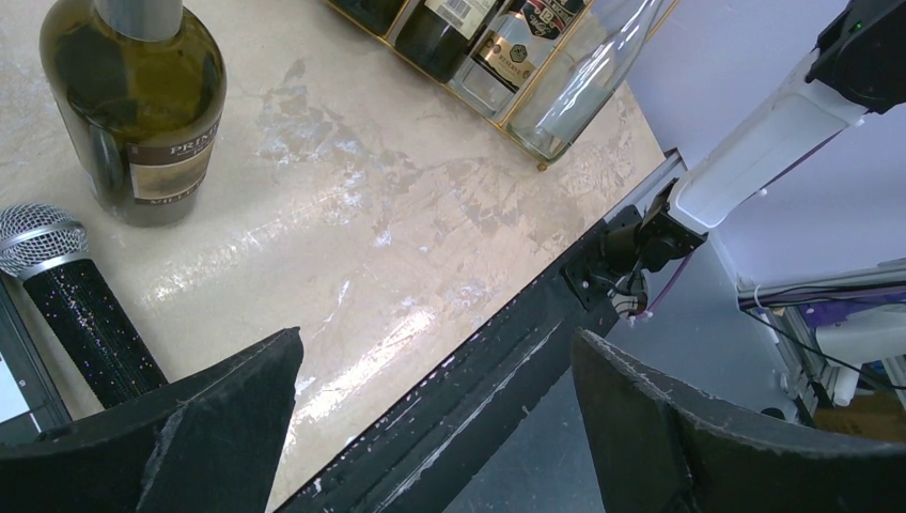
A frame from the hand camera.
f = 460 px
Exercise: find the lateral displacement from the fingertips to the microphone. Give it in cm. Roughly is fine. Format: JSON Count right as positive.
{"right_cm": -26}
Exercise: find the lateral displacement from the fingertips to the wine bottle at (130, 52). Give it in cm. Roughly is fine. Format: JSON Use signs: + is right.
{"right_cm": -13}
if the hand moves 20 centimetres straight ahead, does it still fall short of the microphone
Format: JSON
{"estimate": false}
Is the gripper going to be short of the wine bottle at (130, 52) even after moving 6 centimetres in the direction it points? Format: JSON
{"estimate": true}
